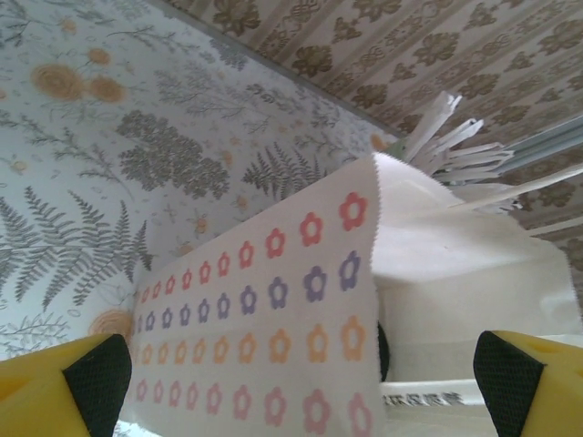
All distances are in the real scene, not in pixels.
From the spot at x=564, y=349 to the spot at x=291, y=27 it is 54 cm.
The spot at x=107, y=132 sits 35 cm from the camera.
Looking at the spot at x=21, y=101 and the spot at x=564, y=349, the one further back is the spot at x=21, y=101.
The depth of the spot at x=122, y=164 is 35 cm.
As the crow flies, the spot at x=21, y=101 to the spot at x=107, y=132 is 7 cm.
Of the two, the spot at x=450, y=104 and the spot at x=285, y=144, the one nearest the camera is the spot at x=450, y=104.
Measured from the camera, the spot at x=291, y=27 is 51 cm away.
